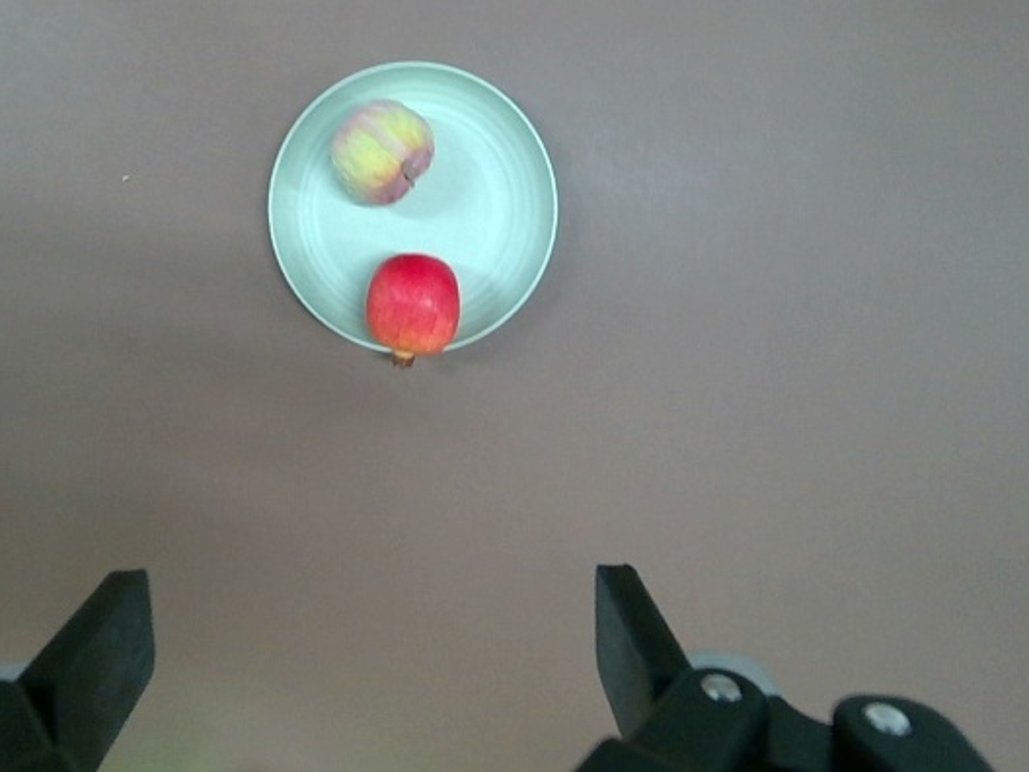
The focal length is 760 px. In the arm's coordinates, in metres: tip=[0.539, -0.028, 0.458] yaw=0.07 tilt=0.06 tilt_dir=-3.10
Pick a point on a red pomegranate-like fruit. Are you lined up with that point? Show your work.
Red pomegranate-like fruit: pixel (414, 305)
Spot straight below the gripper: (433, 327)
Error right in the image: about -0.014 m
Error up in the image: about 0.017 m
Image right, in the arm's axes = (cos(yaw), sin(yaw)) = (cos(0.07), sin(0.07)) = (0.998, 0.070)
Image up, in the arm's axes = (-sin(yaw), cos(yaw)) = (-0.070, 0.998)
Move = error right * image right + error up * image up = -0.014 * (0.998, 0.070) + 0.017 * (-0.070, 0.998) = (-0.015, 0.016) m
New position = tip + move = (0.539, -0.028) + (-0.015, 0.016) = (0.524, -0.012) m
Distance to move = sqrt((-0.015)^2 + 0.016^2) = 0.022 m
Lined up (within 0.02 m)? 0.022 >= 0.02, so no
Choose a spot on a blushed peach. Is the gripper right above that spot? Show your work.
Blushed peach: pixel (382, 151)
Spot straight below the gripper: (433, 327)
Error right in the image: about -0.034 m
Error up in the image: about 0.128 m
Image right, in the arm's axes = (cos(yaw), sin(yaw)) = (cos(0.07), sin(0.07)) = (0.998, 0.070)
Image up, in the arm's axes = (-sin(yaw), cos(yaw)) = (-0.070, 0.998)
Move = error right * image right + error up * image up = -0.034 * (0.998, 0.070) + 0.128 * (-0.070, 0.998) = (-0.043, 0.125) m
New position = tip + move = (0.539, -0.028) + (-0.043, 0.125) = (0.496, 0.097) m
Distance to move = sqrt((-0.043)^2 + 0.125^2) = 0.132 m
Lined up (within 0.02 m)? 0.132 >= 0.02, so no
